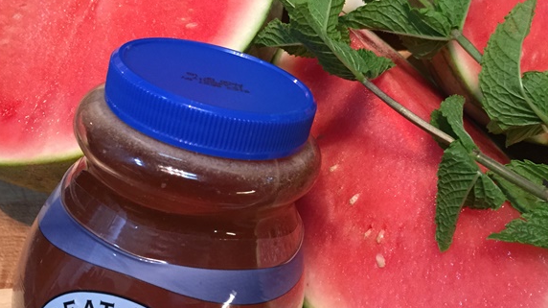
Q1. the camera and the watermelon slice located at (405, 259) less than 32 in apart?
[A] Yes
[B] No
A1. A

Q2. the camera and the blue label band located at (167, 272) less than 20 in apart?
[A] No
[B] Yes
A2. B

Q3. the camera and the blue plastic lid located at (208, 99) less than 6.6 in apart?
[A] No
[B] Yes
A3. A

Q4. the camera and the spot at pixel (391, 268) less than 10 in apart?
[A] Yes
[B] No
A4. B

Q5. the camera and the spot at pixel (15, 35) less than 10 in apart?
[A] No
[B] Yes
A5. A

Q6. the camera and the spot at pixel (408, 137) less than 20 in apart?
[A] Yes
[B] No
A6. A

